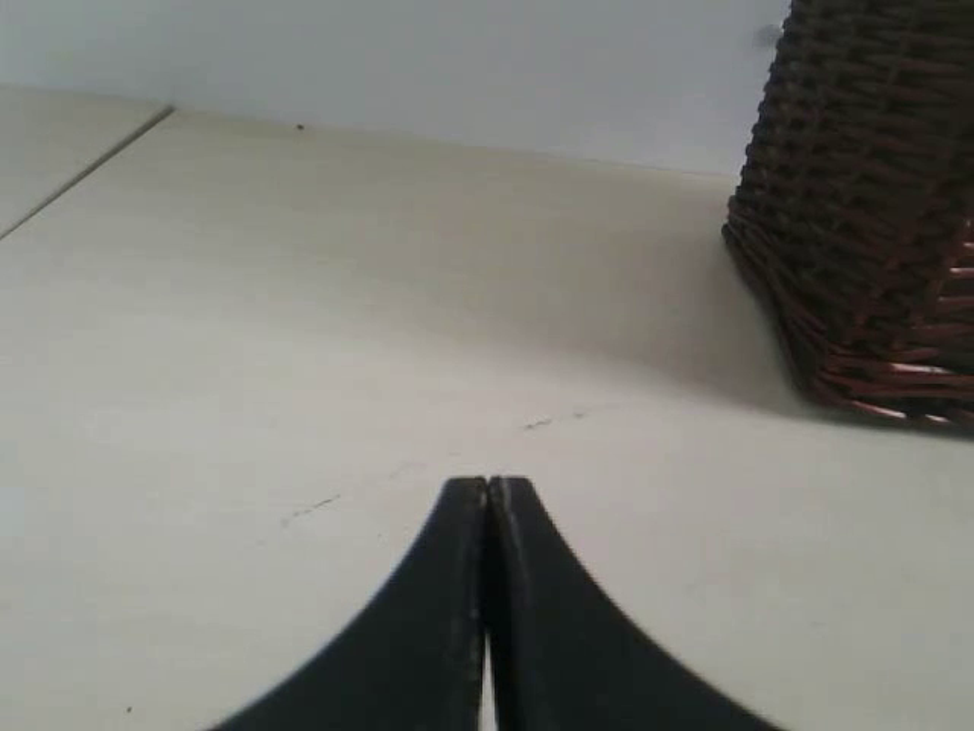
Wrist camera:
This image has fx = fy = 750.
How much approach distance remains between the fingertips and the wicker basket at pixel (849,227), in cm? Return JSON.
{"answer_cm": 29.2}

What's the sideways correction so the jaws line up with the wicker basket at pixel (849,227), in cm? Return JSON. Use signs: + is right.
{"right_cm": 19.1}

